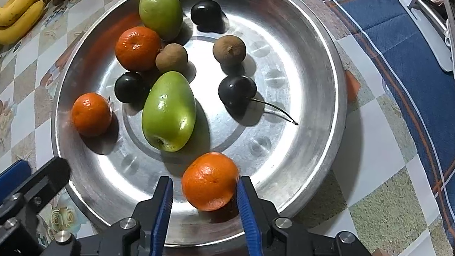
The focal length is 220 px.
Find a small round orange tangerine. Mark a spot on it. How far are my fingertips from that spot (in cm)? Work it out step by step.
Where the fingertips would meet: at (204, 187), depth ≈ 12.9 cm
Small round orange tangerine: at (210, 180), depth ≈ 11.9 cm
Ahead = object depth − fingertip depth = 11.9 − 12.9 = -1.0 cm
Right of the fingertips ≈ 0.3 cm
Down from the fingertips ≈ -0.7 cm
Straight-line distance = √(ahead² + right² + down²) = √((-1.0)² + 0.3² + (-0.7)²) = 1.3 cm
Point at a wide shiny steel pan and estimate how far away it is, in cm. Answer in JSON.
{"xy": [311, 53], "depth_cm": 14.0}
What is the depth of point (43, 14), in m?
0.286
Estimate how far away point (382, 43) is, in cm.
14.7
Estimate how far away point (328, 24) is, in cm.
16.4
